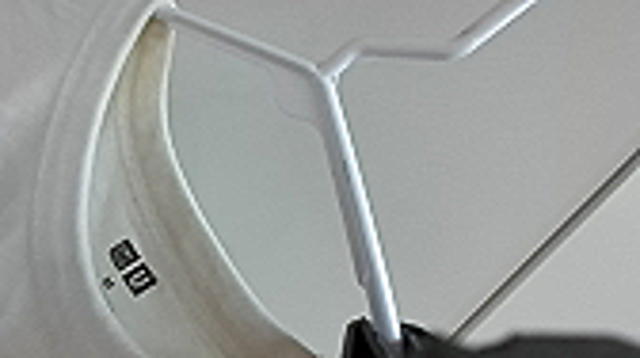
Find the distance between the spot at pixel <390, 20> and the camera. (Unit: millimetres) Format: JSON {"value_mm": 254}
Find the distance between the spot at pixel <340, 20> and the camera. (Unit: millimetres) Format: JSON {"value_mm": 258}
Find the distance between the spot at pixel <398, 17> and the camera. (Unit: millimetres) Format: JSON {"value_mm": 253}
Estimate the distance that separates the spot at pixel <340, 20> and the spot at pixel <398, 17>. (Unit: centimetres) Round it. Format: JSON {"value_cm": 4}
